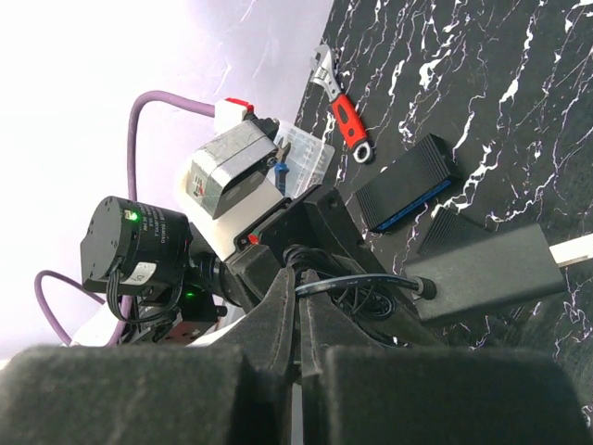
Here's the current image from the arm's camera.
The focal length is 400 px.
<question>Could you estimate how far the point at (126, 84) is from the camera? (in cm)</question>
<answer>61.2</answer>
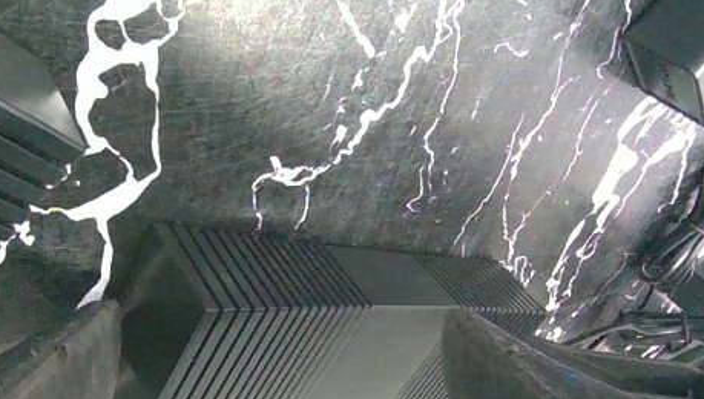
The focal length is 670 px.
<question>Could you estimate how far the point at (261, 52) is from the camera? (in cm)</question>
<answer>13.3</answer>
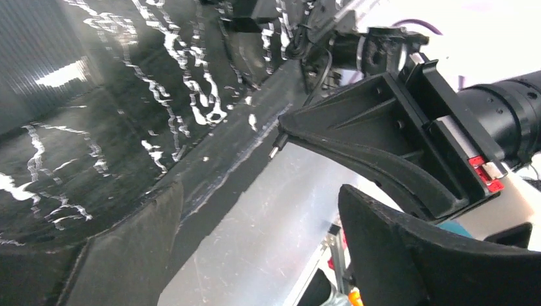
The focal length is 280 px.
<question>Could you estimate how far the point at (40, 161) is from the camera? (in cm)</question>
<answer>20.2</answer>
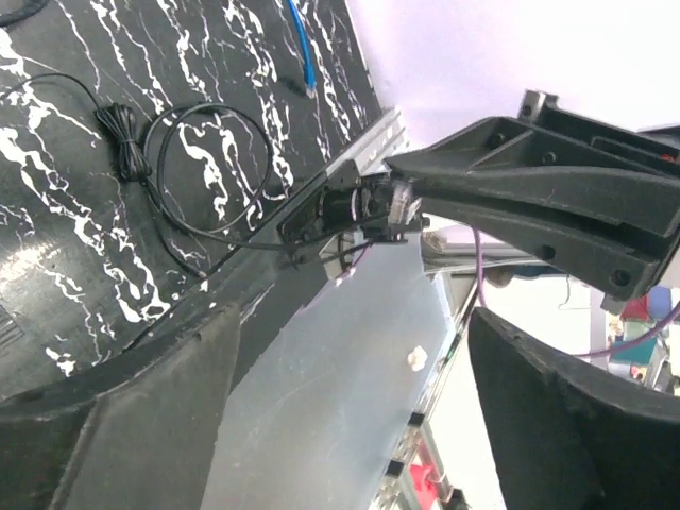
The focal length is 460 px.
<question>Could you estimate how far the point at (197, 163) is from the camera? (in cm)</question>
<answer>46.8</answer>
